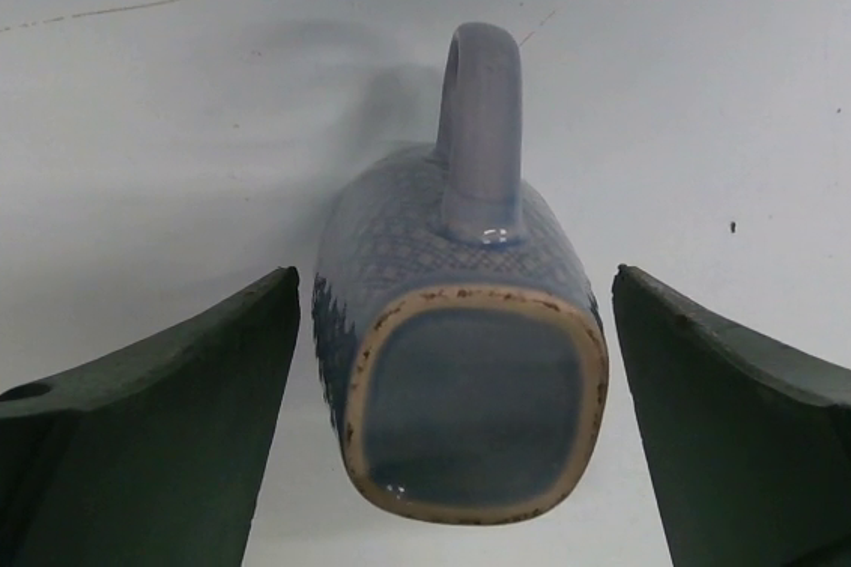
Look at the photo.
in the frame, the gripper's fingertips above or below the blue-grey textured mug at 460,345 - above
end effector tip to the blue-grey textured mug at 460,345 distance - 6.0 cm
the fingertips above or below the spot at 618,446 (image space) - above
